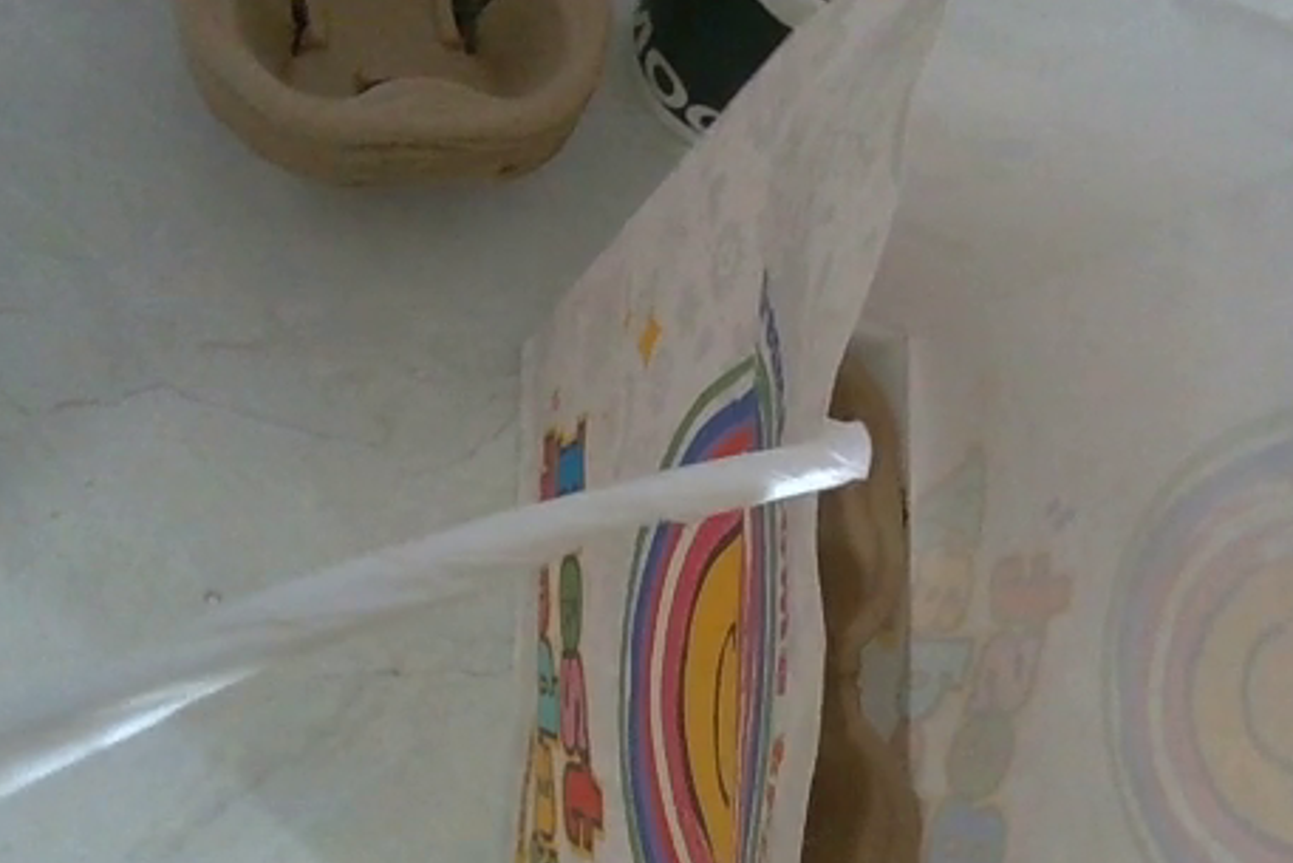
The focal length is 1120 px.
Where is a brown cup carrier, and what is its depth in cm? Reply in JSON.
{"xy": [403, 24], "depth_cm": 31.3}
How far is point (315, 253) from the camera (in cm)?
32.7
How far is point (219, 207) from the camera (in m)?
0.317
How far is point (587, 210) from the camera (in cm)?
36.2
